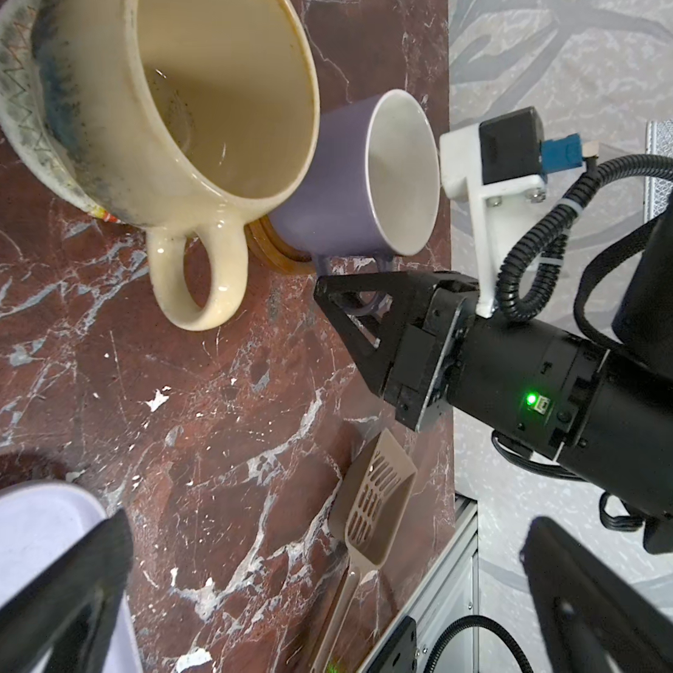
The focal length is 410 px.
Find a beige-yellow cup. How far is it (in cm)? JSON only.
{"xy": [186, 87], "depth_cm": 21.0}
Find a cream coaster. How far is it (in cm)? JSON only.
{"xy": [16, 93], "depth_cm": 16.9}
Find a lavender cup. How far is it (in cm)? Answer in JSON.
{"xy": [351, 197], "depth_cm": 22.3}
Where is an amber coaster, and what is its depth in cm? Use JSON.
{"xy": [269, 251], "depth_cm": 27.3}
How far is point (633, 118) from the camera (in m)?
0.455
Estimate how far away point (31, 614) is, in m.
0.065
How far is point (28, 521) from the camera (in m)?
0.180
